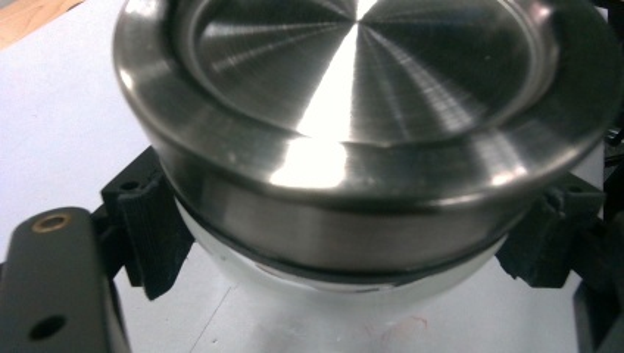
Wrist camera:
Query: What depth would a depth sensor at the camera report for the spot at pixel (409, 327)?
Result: Roughly 177 mm
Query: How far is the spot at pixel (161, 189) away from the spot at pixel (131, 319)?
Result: Roughly 140 mm
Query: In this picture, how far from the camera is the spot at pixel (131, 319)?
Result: Roughly 176 mm
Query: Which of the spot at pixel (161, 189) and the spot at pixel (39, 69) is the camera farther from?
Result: The spot at pixel (39, 69)
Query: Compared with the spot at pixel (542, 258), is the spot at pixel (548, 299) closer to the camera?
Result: Nope
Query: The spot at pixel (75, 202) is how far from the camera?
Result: Roughly 213 mm
